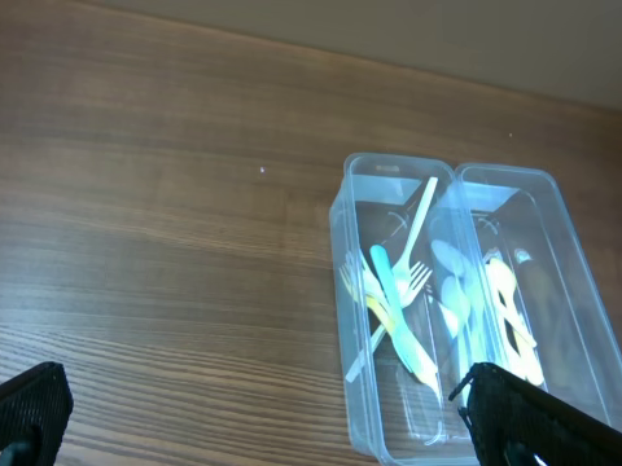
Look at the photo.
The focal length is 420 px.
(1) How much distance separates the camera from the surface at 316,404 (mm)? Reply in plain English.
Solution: The estimated depth of the surface at 316,404 from the camera is 441 millimetres.
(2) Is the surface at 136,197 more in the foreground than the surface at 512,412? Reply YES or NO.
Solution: NO
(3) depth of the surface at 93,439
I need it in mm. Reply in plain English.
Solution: The surface at 93,439 has a depth from the camera of 375 millimetres.
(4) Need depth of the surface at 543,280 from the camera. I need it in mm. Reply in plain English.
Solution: The distance between the lens and the surface at 543,280 is 540 millimetres.
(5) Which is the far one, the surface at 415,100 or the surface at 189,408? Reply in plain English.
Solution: Measured from the camera, the farther of the surface at 415,100 and the surface at 189,408 is the surface at 415,100.
